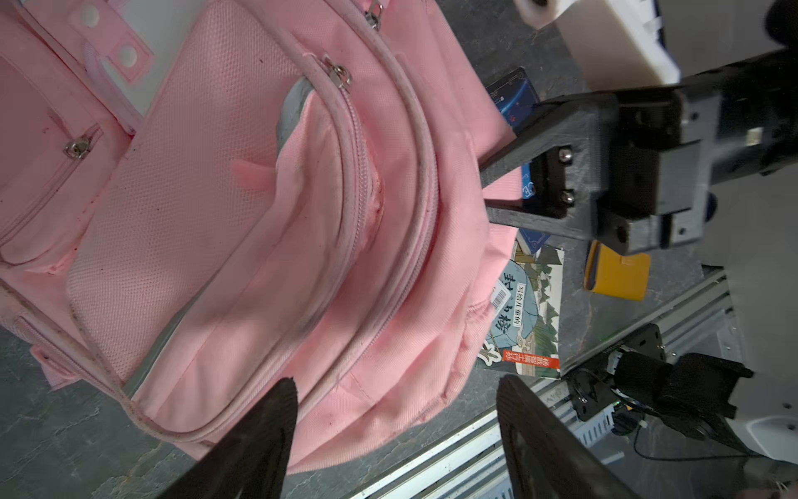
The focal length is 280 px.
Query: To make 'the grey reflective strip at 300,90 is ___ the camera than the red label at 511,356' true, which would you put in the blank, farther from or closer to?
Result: closer to
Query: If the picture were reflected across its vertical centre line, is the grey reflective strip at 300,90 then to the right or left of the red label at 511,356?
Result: right
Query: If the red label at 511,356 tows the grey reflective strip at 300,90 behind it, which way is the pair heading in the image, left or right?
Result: right
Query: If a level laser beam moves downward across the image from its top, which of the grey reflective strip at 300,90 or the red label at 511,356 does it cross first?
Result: the grey reflective strip
